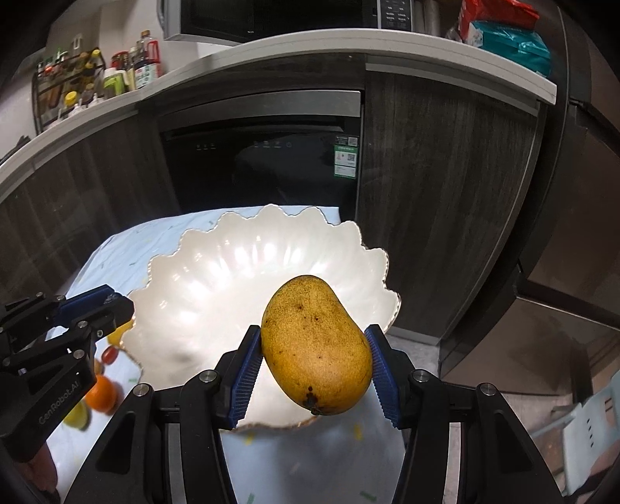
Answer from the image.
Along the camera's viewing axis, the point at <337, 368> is 9 cm out.
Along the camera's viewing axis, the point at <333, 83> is 32 cm out.
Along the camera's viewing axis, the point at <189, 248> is 29 cm out.
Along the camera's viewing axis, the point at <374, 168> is 41 cm out.
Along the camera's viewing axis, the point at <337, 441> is 16 cm out.
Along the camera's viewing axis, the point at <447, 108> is 28 cm out.
